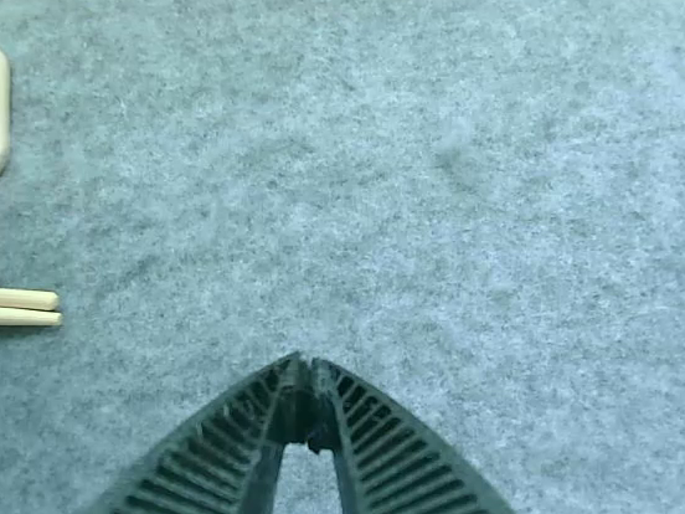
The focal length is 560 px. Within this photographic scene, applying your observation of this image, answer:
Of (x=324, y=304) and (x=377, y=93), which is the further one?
(x=377, y=93)

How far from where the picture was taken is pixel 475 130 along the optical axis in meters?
0.21

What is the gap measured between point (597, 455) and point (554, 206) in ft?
0.27

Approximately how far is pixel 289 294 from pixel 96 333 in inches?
2.38

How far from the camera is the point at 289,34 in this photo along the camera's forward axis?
0.23m

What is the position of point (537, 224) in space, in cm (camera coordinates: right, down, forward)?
(6.7, -1.1, 19.3)

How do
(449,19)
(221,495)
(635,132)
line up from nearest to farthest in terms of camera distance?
(221,495) → (635,132) → (449,19)

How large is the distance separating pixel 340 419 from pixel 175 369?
8.4 centimetres

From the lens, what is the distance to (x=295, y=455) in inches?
6.26

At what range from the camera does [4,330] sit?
17.4 centimetres

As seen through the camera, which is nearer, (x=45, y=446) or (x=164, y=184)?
(x=45, y=446)

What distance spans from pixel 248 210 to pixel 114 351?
0.204 ft

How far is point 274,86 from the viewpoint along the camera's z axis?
218mm

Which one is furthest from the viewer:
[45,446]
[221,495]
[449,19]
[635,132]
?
[449,19]

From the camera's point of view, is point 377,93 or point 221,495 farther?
point 377,93

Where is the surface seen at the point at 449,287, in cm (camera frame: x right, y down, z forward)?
(3.5, 1.0, 18.2)

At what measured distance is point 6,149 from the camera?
0.20 meters

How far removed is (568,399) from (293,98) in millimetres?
143

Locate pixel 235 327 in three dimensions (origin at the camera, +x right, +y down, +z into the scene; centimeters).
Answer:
(-3.4, 2.2, 17.5)

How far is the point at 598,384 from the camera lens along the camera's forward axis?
0.554ft

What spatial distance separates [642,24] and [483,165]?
10.6 cm

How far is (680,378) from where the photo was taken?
6.70 inches

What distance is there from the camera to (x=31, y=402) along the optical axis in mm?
164
